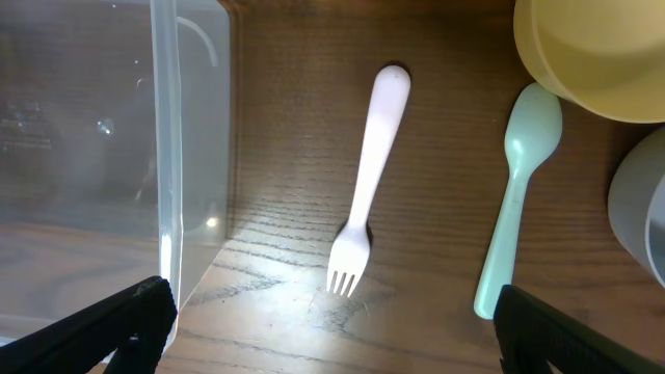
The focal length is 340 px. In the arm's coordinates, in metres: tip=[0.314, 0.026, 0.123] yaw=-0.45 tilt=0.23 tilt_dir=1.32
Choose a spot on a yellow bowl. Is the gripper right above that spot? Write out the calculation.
Yellow bowl: at (592, 52)
Where the gripper would land: (339, 197)
Offset right in the image ≈ 0.148 m
Offset up in the image ≈ 0.092 m
Image right, in the arm's axes = (cos(yaw), sin(yaw)) = (cos(-0.45), sin(-0.45)) = (0.900, -0.435)
Image up, in the arm's axes = (-sin(yaw), cos(yaw)) = (0.435, 0.900)
Move = offset right · image right + offset up · image up = 0.148 · (0.900, -0.435) + 0.092 · (0.435, 0.900) = (0.173, 0.018) m
Goal = tip + move = (0.314, 0.026) + (0.173, 0.018) = (0.487, 0.044) m
Length of the move = √(0.173² + 0.018²) = 0.174 m
Lined up (within 0.02 m)? 0.174 ≥ 0.02, so no
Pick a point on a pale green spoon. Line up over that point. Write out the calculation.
Pale green spoon: at (516, 197)
Where the gripper would land: (339, 197)
Offset right in the image ≈ 0.114 m
Offset up in the image ≈ 0.004 m
Image right, in the arm's axes = (cos(yaw), sin(yaw)) = (cos(-0.45), sin(-0.45)) = (0.900, -0.435)
Image up, in the arm's axes = (-sin(yaw), cos(yaw)) = (0.435, 0.900)
Move = offset right · image right + offset up · image up = 0.114 · (0.900, -0.435) + 0.004 · (0.435, 0.900) = (0.104, -0.046) m
Goal = tip + move = (0.314, 0.026) + (0.104, -0.046) = (0.418, -0.020) m
Length of the move = √(0.104² + (-0.046)²) = 0.114 m
Lined up before the move (within 0.02 m)? 0.114 ≥ 0.02, so no
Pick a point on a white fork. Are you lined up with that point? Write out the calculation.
White fork: at (366, 178)
Where the gripper would land: (339, 197)
Offset right in the image ≈ 0.017 m
Offset up in the image ≈ 0.015 m
Image right, in the arm's axes = (cos(yaw), sin(yaw)) = (cos(-0.45), sin(-0.45)) = (0.900, -0.435)
Image up, in the arm's axes = (-sin(yaw), cos(yaw)) = (0.435, 0.900)
Move = offset right · image right + offset up · image up = 0.017 · (0.900, -0.435) + 0.015 · (0.435, 0.900) = (0.022, 0.006) m
Goal = tip + move = (0.314, 0.026) + (0.022, 0.006) = (0.336, 0.032) m
Length of the move = √(0.022² + 0.006²) = 0.023 m
Lined up (within 0.02 m)? 0.023 ≥ 0.02, so no
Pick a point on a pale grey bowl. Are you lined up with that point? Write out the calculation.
Pale grey bowl: at (642, 208)
Where the gripper would land: (339, 197)
Offset right in the image ≈ 0.159 m
Offset up in the image ≈ 0.008 m, ignoring height (the point only appears below the landing spot because of the viewpoint)
Image right, in the arm's axes = (cos(yaw), sin(yaw)) = (cos(-0.45), sin(-0.45)) = (0.900, -0.435)
Image up, in the arm's axes = (-sin(yaw), cos(yaw)) = (0.435, 0.900)
Move = offset right · image right + offset up · image up = 0.159 · (0.900, -0.435) + 0.008 · (0.435, 0.900) = (0.147, -0.062) m
Goal = tip + move = (0.314, 0.026) + (0.147, -0.062) = (0.461, -0.036) m
Length of the move = √(0.147² + (-0.062)²) = 0.160 m
Lined up (within 0.02 m)? 0.160 ≥ 0.02, so no
